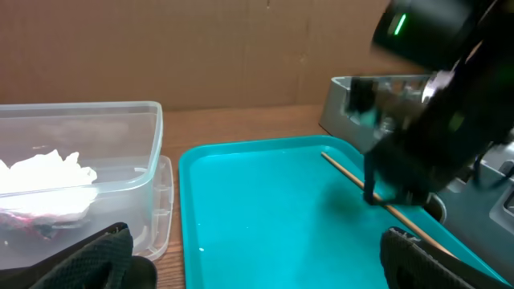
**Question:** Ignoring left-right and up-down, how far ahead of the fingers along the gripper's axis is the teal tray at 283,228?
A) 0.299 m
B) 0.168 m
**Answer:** B

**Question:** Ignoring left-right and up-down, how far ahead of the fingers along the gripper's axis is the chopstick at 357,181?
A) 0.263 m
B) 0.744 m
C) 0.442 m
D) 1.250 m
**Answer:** A

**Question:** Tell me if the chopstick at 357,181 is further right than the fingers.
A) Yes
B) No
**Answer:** A

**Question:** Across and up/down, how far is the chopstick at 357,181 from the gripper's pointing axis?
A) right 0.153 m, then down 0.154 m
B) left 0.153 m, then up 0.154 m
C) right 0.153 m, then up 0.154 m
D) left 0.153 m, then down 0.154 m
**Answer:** A

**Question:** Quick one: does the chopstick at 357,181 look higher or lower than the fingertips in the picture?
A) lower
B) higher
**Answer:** B

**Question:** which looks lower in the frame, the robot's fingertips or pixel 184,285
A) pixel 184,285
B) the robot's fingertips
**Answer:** A

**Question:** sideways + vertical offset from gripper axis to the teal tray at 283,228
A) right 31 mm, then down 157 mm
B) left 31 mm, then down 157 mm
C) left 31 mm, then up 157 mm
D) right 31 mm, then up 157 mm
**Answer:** A

